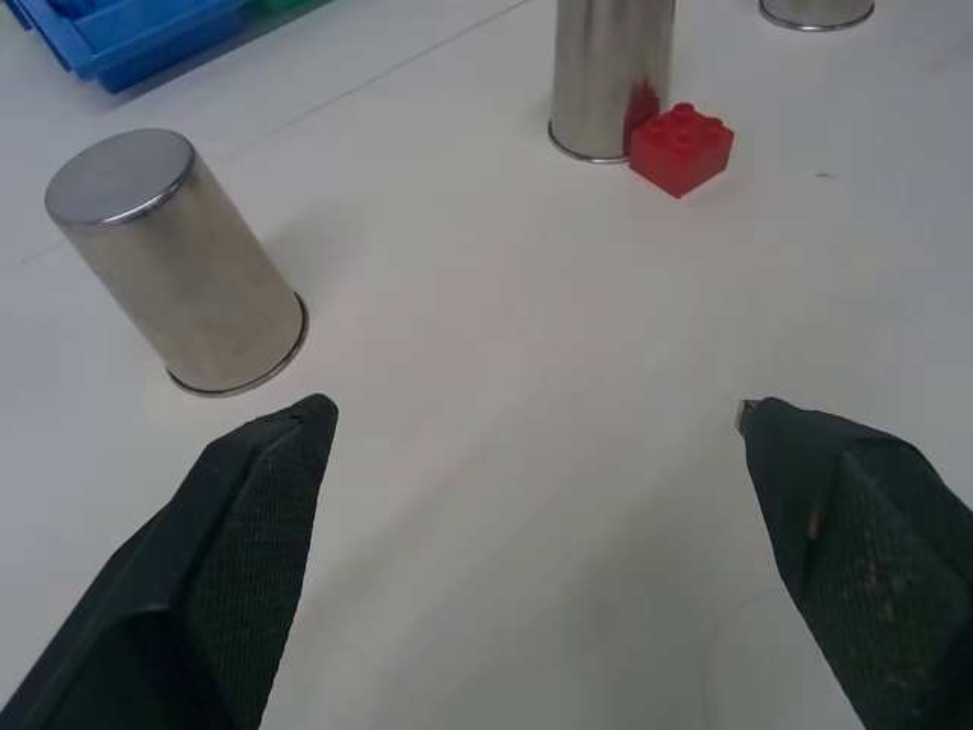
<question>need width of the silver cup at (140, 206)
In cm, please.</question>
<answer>4.9 cm.</answer>
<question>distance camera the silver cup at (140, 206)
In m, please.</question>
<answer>0.172 m.</answer>
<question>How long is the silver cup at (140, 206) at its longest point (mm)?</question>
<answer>95 mm.</answer>
